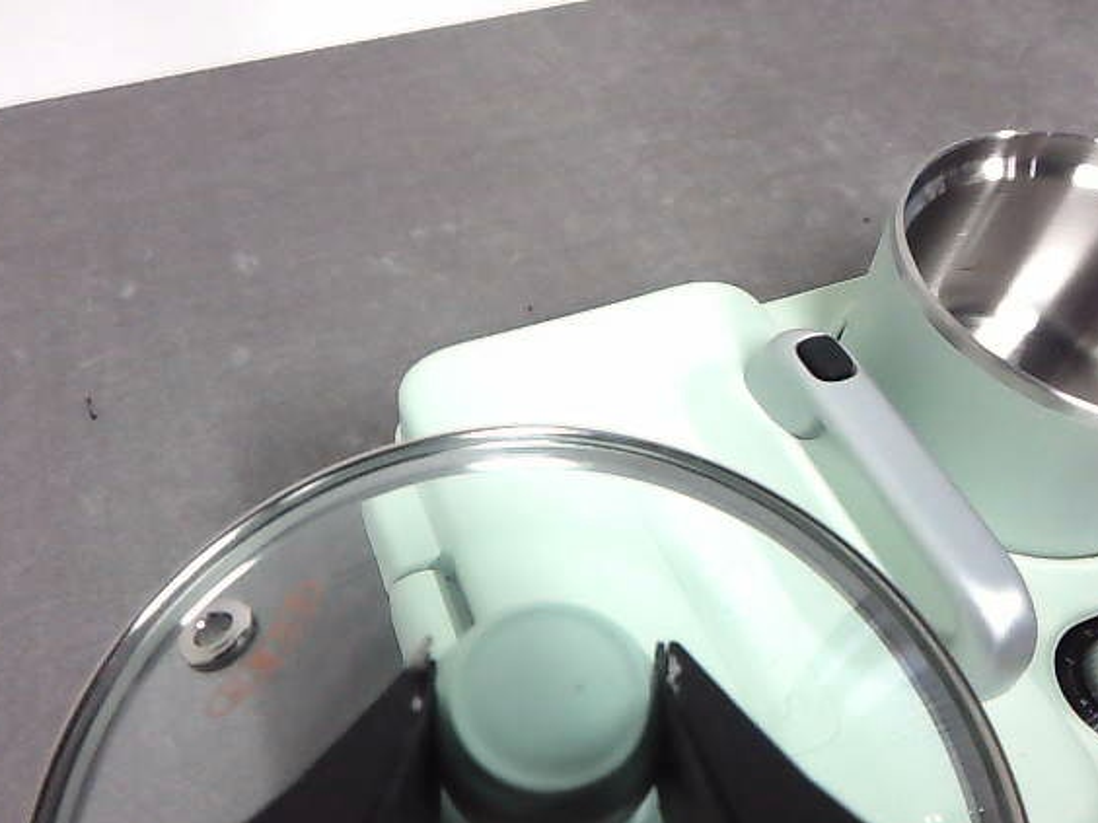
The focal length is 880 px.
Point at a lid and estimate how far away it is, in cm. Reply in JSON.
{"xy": [452, 545], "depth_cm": 18.6}
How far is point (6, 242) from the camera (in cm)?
51.3
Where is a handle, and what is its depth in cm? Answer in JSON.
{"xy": [925, 534], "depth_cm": 27.8}
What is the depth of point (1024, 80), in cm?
64.6
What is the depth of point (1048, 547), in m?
0.35
